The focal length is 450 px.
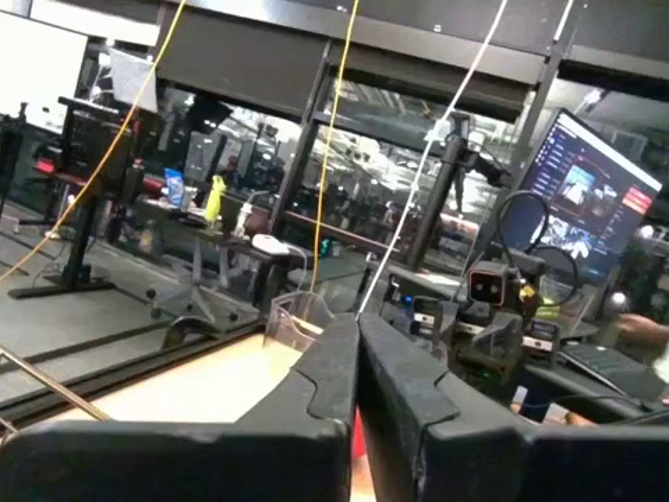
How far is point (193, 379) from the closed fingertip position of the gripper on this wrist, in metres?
0.49

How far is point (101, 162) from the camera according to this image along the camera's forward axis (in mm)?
2387

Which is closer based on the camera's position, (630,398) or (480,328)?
(480,328)

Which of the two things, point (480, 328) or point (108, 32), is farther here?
point (108, 32)

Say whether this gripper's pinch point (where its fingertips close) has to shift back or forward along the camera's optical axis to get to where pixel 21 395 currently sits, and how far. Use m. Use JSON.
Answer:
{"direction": "forward", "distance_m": 0.278}

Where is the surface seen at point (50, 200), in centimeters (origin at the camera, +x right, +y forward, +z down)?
(-216.0, 332.2, -38.8)

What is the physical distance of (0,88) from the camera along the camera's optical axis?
9.746 feet

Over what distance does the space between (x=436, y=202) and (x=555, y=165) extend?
32.6cm

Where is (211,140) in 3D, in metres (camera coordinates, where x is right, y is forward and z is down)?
(-0.883, 3.193, -0.791)

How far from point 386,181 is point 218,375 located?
8.423ft

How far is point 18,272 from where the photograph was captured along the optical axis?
2.73 metres

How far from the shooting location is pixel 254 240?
215.2 centimetres

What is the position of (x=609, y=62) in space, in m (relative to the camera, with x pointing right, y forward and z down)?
(1.256, 2.109, -0.864)

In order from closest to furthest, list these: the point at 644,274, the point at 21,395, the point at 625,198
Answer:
1. the point at 21,395
2. the point at 625,198
3. the point at 644,274

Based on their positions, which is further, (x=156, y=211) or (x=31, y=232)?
(x=31, y=232)

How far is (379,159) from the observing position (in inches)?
118.38

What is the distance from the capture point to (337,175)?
307.9cm

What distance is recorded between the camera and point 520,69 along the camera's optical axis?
2081 mm

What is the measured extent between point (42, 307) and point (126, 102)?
124.6 centimetres

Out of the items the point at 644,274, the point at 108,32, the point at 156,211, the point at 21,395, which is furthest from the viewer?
the point at 644,274

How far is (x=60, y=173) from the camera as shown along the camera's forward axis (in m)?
2.42

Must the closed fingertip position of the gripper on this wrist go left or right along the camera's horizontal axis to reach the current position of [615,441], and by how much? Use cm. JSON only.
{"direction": "right", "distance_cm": 1.6}

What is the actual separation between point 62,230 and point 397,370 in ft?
12.37

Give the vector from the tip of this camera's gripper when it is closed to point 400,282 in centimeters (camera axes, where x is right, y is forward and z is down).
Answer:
(17.3, 112.7, 6.5)

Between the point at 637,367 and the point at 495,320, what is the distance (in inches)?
35.12

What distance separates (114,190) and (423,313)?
2.32m

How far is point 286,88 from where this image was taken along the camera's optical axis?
2.47 m
